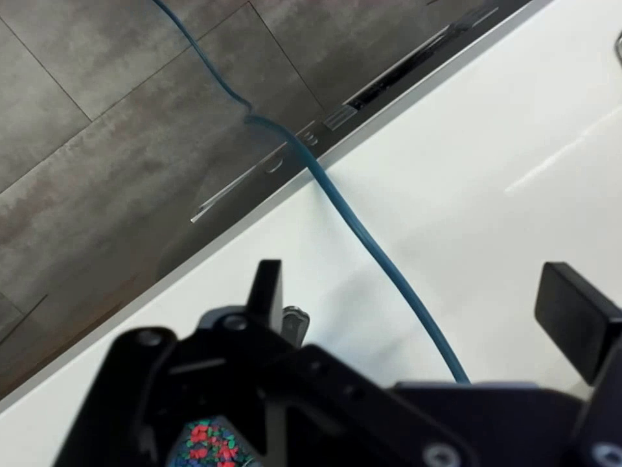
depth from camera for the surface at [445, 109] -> The surface at [445, 109] appears at a camera distance of 35.4 cm.
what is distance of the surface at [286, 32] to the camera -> The surface at [286, 32] lies at roughly 111.3 cm from the camera.
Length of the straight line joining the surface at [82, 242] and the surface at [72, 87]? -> Measured in 3D, the distance from the surface at [82, 242] to the surface at [72, 87] is 37.1 cm.
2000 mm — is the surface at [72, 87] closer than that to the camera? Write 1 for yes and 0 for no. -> 1
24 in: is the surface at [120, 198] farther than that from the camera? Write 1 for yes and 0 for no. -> 1
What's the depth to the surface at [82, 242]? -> The surface at [82, 242] sits 120.5 cm from the camera.
